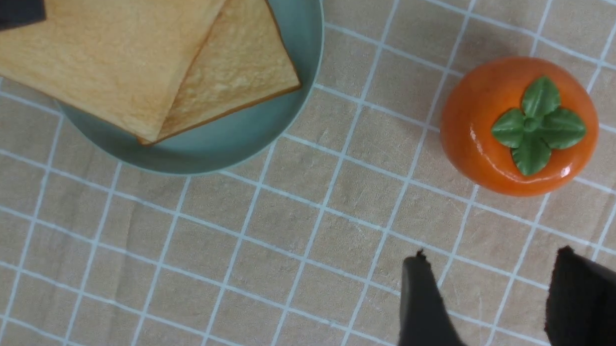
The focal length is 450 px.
How do the surface at (186, 255) and the surface at (169, 91) compare, which is closer to the camera?
a. the surface at (169, 91)
b. the surface at (186, 255)
a
How far away from the viewer does the surface at (111, 304) sit?
a. 0.50 m
b. 0.34 m
c. 0.75 m
d. 1.11 m
b
Report the depth value at the surface at (214, 189).
a. 1.11 m
b. 2.04 m
c. 0.60 m
d. 0.33 m
d
Quick check: how far is the surface at (186, 255) from the surface at (300, 43)?
a. 0.26 m
b. 0.17 m
b
Say the depth of the surface at (333, 282).
a. 0.33 m
b. 0.14 m
c. 0.22 m
d. 0.10 m
a
Tell me how far into the scene the surface at (31, 124) sits, measured from the camera.
a. 0.47 m
b. 0.23 m
c. 0.33 m
d. 0.16 m
c
